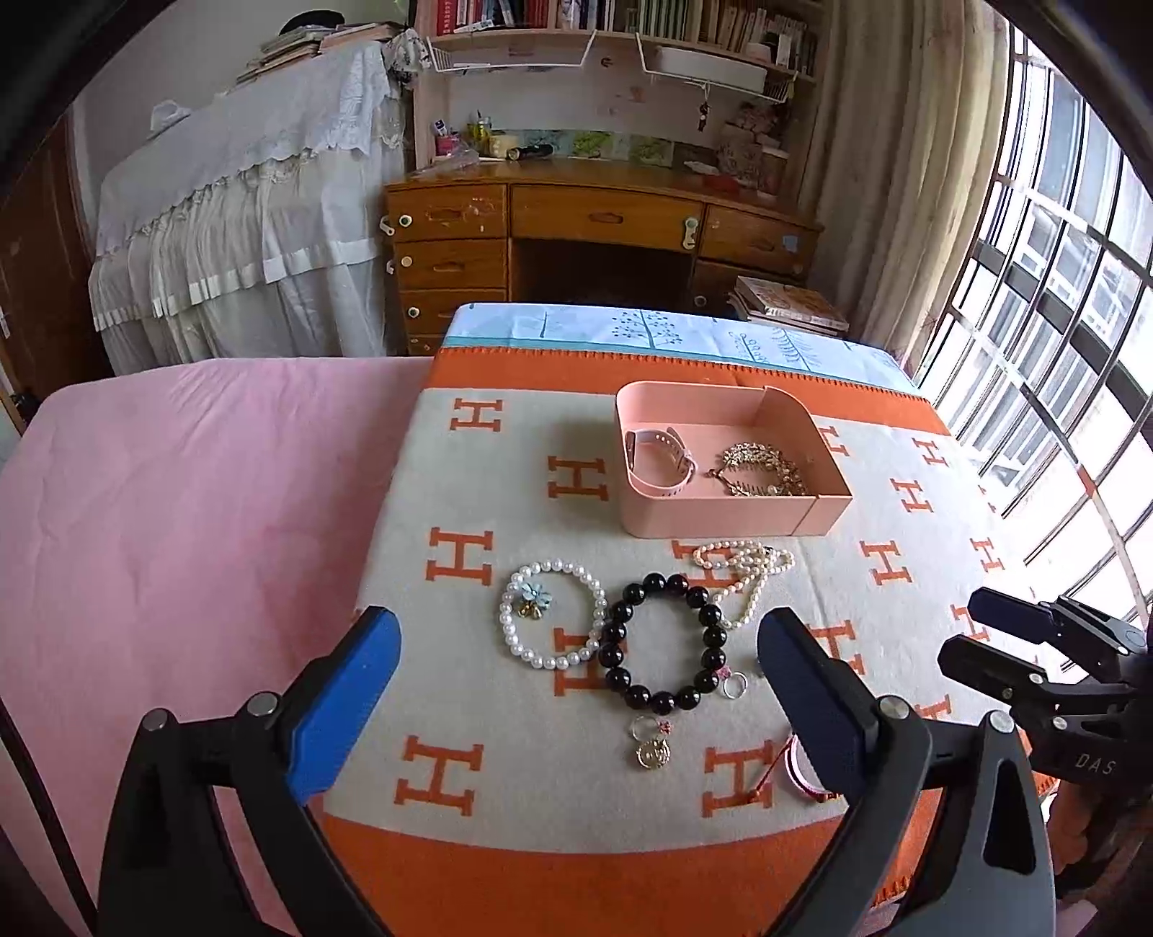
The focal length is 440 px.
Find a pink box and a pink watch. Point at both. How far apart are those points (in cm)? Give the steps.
Pink box: pixel (714, 418), depth: about 39.5 cm
Pink watch: pixel (662, 437), depth: about 36.7 cm
Gap across the image: about 6.0 cm
Depth gap = 39.5 - 36.7 = 2.8 cm
Distance = sqrt(gap across the image^2 + depth gap^2) = sqrt(6.0^2 + 2.8^2) = 6.6 cm
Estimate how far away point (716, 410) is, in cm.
38.8
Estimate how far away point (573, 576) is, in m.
0.296
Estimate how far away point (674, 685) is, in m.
0.248
